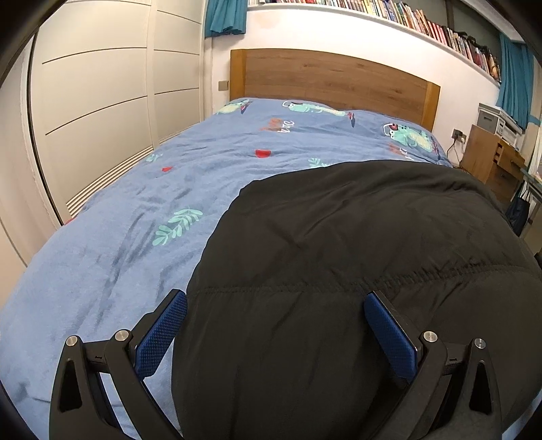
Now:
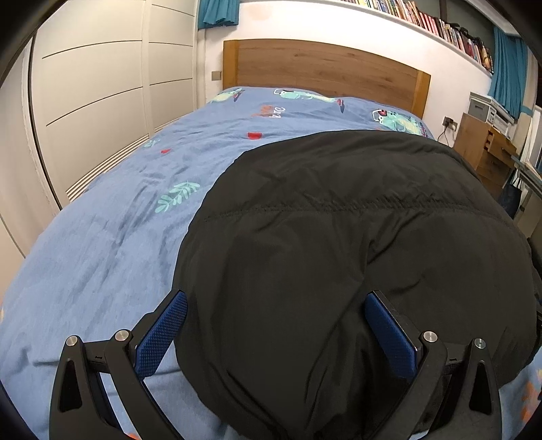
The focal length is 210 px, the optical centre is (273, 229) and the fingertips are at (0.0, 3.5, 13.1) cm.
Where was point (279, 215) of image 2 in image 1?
[299, 298]
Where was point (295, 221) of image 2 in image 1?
[321, 308]
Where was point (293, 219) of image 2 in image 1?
[318, 305]
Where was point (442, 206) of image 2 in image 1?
[478, 271]
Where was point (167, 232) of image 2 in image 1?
[164, 274]
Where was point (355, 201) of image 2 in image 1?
[389, 277]
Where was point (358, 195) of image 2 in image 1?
[393, 267]
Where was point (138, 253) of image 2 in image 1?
[134, 295]
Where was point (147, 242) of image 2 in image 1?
[143, 282]
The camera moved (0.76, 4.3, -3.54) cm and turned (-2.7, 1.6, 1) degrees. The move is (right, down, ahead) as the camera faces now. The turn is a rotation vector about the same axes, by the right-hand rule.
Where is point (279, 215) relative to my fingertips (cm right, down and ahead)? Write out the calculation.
In image 1: (299, 298)
Lens distortion: small
Corrected for the turn = (299, 298) rotated by (2.7, -1.6, -1) degrees = (294, 287)
Disparity in y = 287 − 215 = 72 px
Pixels from centre = 287 − 229 = 58 px
Depth = (focal length × move down − pixels from centre × move ahead) ÷ disparity = (210 × 4.3 − 58 × (-3.54)) ÷ 72 = (903 − (-205.32)) ÷ 72 = 1108.32 ÷ 72 = 15.4 cm
Right of the camera = (x − centre x) × depth ÷ focal length = (279 − 273) × 15.4 ÷ 210 = 0.4 cm
Down from the camera = (y − centre y) × depth ÷ focal length = (215 − 229) × 15.4 ÷ 210 = -1.0 cm
From the fingertips = (right, down, depth) − fingertips = (0.4, -1.0, 15.4) − (0.0, 3.5, 13.1) = (0.4, -4.5, 2.3) cm
Is that point where the fingertips would close? no
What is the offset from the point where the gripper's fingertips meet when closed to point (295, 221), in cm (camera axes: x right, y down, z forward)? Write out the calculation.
In image 1: (321, 308)
Lens distortion: small
Corrected for the turn = (321, 308) rotated by (2.7, -1.6, -1) degrees = (315, 296)
Disparity in y = 296 − 221 = 75 px
Pixels from centre = 296 − 229 = 67 px
Depth = (focal length × move down − pixels from centre × move ahead) ÷ disparity = (210 × 4.3 − 67 × (-3.54)) ÷ 75 = (903 − (-237.18)) ÷ 75 = 1140.18 ÷ 75 = 15.2 cm
Right of the camera = (x − centre x) × depth ÷ focal length = (295 − 273) × 15.2 ÷ 210 = 1.6 cm
Down from the camera = (y − centre y) × depth ÷ focal length = (221 − 229) × 15.2 ÷ 210 = -0.6 cm
From the fingertips = (right, down, depth) − fingertips = (1.6, -0.6, 15.2) − (0.0, 3.5, 13.1) = (1.6, -4.1, 2.1) cm
Is that point where the fingertips would close? no
